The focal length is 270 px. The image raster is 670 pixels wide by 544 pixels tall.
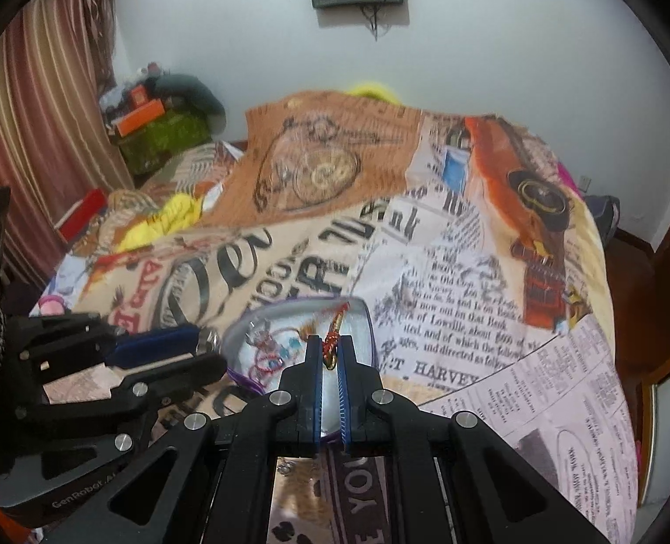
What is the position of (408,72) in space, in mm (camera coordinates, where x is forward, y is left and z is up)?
(944, -340, 899)

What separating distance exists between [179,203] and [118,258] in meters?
0.272

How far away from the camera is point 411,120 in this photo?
569mm

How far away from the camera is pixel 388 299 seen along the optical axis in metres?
0.213

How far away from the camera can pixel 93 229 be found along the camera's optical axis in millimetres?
633

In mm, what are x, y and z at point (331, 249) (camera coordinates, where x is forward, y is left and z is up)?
(240, 3, 20)

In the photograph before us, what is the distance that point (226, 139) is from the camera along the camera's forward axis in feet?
4.918

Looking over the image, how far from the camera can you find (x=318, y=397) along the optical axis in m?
0.082

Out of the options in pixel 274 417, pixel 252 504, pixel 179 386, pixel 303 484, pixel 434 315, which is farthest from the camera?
pixel 434 315

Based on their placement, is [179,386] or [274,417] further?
[179,386]

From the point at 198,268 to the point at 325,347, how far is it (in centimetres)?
19.8

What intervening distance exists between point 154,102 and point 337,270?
1.466 meters

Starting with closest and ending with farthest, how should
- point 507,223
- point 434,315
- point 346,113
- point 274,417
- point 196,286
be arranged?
point 274,417
point 434,315
point 196,286
point 507,223
point 346,113

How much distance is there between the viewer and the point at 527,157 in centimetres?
43.2

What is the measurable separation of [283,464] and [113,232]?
0.851 m

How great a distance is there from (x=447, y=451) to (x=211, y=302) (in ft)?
0.803

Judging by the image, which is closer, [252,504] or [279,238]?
[252,504]

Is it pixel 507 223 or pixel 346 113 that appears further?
pixel 346 113

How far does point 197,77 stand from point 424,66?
1.283 m

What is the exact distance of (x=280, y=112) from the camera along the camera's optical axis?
0.503 m

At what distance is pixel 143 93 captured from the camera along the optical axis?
0.901 m

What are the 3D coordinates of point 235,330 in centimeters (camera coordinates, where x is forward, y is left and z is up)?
(16.9, 6.6, -3.9)

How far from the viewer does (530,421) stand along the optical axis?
0.411 feet
